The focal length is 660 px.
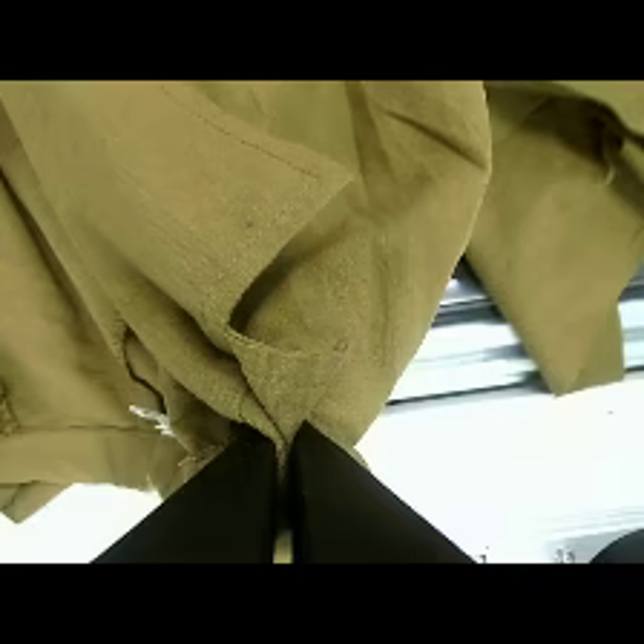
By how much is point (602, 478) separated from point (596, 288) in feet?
0.359

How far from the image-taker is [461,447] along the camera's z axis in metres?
0.376

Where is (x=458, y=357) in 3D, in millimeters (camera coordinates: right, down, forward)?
(100, 0, 369)

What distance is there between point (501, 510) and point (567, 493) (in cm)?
3.9

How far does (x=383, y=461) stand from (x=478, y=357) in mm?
79

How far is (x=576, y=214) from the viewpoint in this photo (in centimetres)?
34.7

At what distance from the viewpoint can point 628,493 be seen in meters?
0.378

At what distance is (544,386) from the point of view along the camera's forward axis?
0.371 m

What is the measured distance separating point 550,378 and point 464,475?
7.3 centimetres

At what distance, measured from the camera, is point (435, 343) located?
36.7cm

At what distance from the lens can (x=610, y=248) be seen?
1.156 feet

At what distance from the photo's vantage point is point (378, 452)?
1.233 feet

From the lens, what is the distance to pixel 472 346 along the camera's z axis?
0.368 m

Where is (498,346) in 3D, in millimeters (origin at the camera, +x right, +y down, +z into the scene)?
(123, -6, 368)

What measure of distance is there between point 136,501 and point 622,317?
292mm

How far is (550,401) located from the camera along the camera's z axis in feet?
1.219

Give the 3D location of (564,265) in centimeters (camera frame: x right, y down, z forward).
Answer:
(15.2, -4.8, 35.0)

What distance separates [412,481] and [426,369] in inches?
2.58
